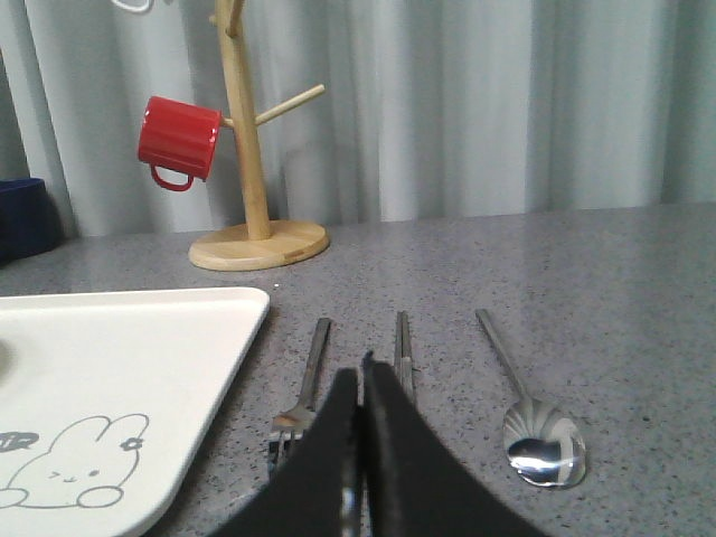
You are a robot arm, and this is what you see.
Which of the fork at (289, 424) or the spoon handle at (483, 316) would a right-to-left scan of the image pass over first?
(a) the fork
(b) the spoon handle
(b) the spoon handle
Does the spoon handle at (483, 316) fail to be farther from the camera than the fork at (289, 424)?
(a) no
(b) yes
(a) no
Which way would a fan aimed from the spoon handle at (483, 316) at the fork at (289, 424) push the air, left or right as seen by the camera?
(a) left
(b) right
(a) left
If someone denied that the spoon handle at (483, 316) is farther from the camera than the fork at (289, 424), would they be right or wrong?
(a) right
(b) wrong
(b) wrong
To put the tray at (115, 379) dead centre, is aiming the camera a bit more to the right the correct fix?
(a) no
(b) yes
(a) no
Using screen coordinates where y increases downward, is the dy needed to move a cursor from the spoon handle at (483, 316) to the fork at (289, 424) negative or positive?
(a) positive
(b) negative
(a) positive
